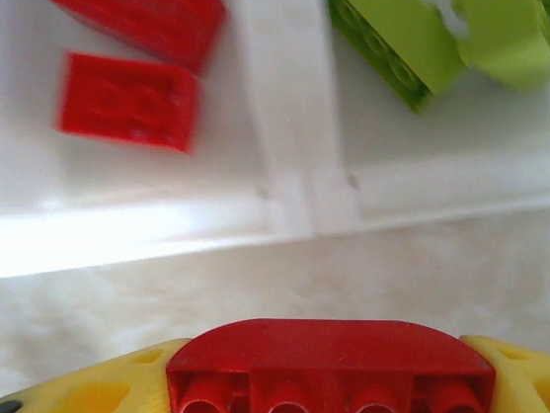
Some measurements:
Of the red studded plastic brick at (121, 100) and the red lego at (253, 381), the camera is farther from the red studded plastic brick.
The object referred to as the red studded plastic brick at (121, 100) is roughly 48 millimeters long.
The red studded plastic brick at (121, 100) measures 31 millimeters across.
The lime green lego at (400, 33) appears at a camera distance of 135 millimeters.
